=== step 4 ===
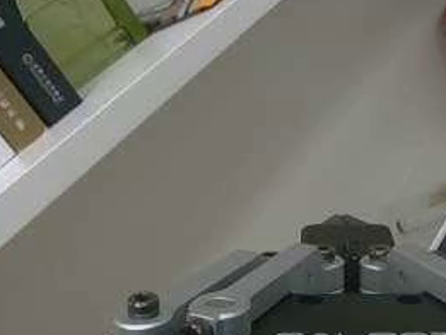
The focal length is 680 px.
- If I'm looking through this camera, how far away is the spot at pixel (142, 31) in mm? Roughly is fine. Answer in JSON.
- {"answer_mm": 460}
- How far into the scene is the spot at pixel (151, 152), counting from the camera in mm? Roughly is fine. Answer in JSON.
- {"answer_mm": 605}
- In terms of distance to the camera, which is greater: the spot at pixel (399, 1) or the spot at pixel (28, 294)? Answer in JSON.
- {"answer": "spot at pixel (399, 1)"}
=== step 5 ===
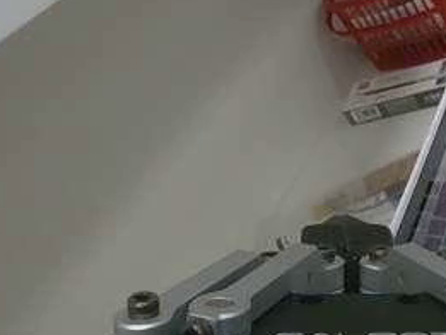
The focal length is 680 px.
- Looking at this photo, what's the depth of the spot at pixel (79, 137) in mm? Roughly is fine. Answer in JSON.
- {"answer_mm": 543}
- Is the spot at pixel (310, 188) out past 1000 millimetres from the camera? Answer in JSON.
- {"answer": false}
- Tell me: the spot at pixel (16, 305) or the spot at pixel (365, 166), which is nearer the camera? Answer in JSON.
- {"answer": "spot at pixel (16, 305)"}
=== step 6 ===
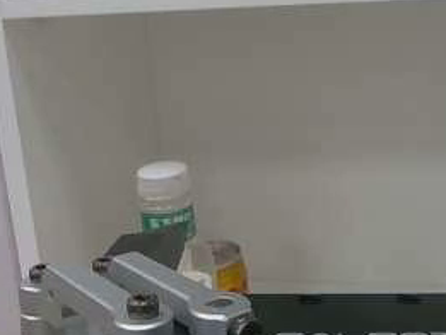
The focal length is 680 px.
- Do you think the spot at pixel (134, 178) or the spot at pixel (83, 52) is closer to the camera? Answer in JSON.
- {"answer": "spot at pixel (83, 52)"}
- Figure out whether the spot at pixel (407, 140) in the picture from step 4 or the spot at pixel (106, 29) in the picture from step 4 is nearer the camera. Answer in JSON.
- {"answer": "spot at pixel (106, 29) in the picture from step 4"}
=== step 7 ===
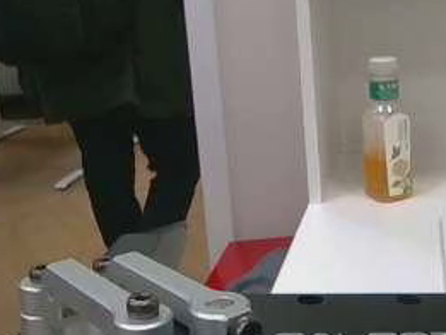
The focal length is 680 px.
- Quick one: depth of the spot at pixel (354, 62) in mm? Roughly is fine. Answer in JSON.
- {"answer_mm": 1121}
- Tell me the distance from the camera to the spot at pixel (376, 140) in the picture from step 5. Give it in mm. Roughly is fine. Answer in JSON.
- {"answer_mm": 705}
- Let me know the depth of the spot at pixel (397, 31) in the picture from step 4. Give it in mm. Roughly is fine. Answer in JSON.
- {"answer_mm": 823}
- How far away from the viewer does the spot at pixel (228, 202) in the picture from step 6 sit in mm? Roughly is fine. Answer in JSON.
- {"answer_mm": 757}
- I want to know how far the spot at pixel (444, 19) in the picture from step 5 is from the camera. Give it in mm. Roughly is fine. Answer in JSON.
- {"answer_mm": 722}
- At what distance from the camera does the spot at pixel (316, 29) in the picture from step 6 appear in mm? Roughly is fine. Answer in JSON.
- {"answer_mm": 663}
